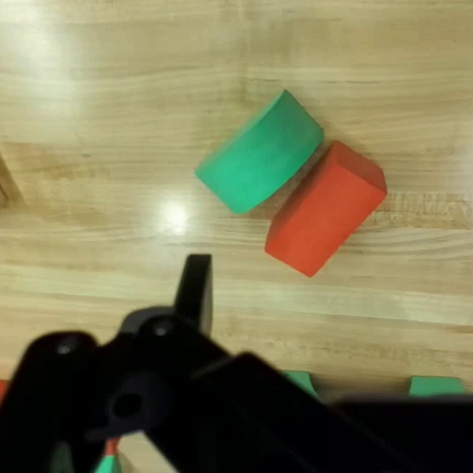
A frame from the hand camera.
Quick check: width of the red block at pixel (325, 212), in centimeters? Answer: I'd say 4.4 cm.
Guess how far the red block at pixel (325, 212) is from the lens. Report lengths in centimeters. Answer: It's 31.1 cm away.
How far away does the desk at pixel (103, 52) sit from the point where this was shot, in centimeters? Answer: 32.2 cm.
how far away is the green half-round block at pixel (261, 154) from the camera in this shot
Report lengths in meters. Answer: Close to 0.298 m.
